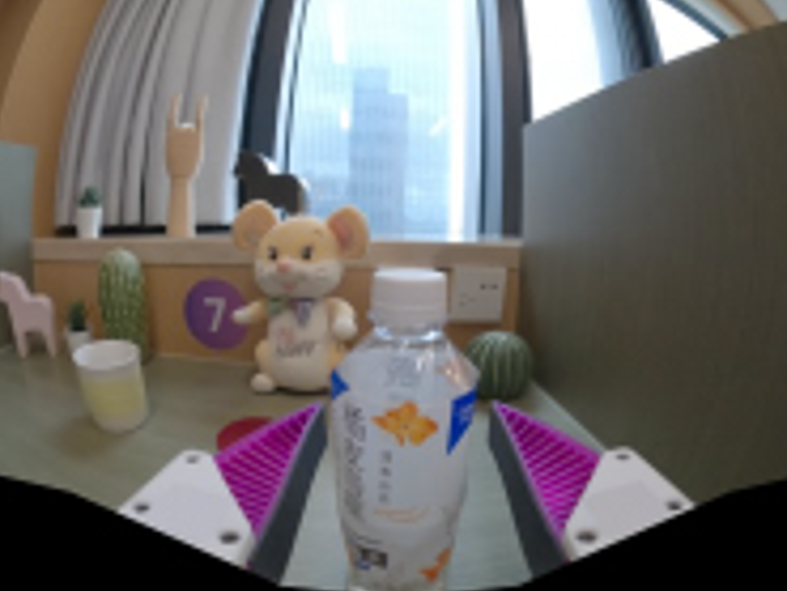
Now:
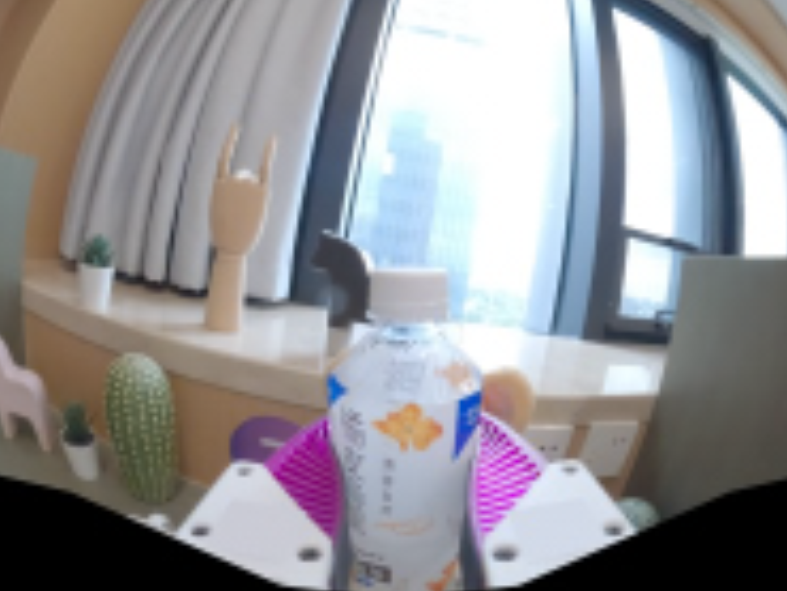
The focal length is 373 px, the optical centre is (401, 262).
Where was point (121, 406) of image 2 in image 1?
[108, 282]
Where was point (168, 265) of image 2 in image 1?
[141, 211]
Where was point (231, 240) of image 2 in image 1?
[179, 170]
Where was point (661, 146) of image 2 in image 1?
[575, 61]
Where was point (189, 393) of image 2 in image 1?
[155, 276]
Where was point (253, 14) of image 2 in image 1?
[187, 7]
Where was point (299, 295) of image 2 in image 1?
hidden
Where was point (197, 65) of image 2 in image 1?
[149, 55]
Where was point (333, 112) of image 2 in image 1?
[262, 71]
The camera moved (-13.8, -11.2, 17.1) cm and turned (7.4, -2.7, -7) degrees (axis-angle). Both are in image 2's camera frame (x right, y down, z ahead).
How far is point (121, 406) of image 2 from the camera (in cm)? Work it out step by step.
Same point in image 1: (108, 282)
Lens distortion: too large to triangulate
Estimated depth: about 27.4 cm
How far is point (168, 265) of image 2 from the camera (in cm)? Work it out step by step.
Same point in image 1: (141, 211)
Lens distortion: too large to triangulate
Estimated depth: about 64.7 cm
